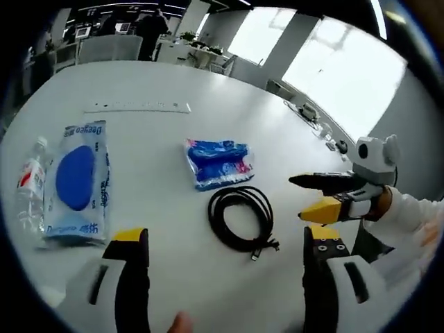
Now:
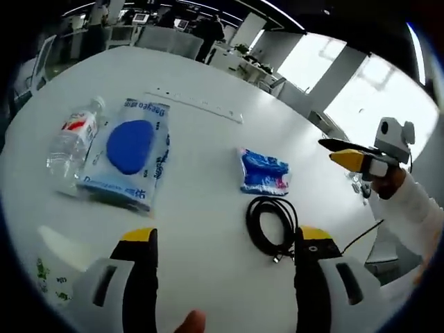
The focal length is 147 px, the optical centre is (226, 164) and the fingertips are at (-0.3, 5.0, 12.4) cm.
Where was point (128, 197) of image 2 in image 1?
[82, 236]
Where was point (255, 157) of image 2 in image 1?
[206, 147]
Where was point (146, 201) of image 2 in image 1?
[98, 235]
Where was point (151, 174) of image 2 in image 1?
[98, 203]
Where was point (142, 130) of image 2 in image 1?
[83, 157]
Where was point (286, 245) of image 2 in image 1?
[264, 236]
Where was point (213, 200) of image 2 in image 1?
[166, 210]
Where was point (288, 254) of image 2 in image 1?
[267, 245]
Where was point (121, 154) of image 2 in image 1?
[70, 190]
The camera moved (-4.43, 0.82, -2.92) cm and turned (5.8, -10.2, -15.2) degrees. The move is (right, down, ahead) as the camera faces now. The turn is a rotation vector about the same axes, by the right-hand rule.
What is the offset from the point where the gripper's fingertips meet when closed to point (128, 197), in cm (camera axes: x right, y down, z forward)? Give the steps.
Match in image 1: (82, 236)
Lens distortion: too large to triangulate
Estimated depth ≈ 13.8 cm
Right of the camera ≈ -11.3 cm
Down from the camera ≈ 3.8 cm
From the fingertips = (right, down, depth) - fingertips = (-11.3, 3.8, 13.8) - (-0.3, 5.0, 12.4) = (-11.0, -1.2, 1.4) cm
Between the fingers? no
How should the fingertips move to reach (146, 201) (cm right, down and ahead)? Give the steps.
Match in image 1: (98, 235)
Lens distortion: too large to triangulate
Estimated depth ≈ 15.1 cm
Right of the camera ≈ -9.5 cm
Down from the camera ≈ 4.3 cm
From the fingertips = (right, down, depth) - fingertips = (-9.5, 4.3, 15.1) - (-0.3, 5.0, 12.4) = (-9.2, -0.7, 2.7) cm
Between the fingers? no
